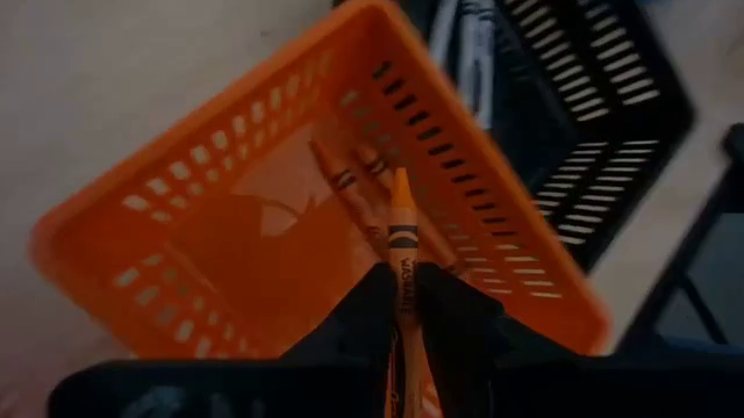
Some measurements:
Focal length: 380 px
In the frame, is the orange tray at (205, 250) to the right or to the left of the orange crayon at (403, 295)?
left
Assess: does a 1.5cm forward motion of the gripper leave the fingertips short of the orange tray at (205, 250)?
yes
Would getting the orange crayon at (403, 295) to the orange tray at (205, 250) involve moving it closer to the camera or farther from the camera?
farther
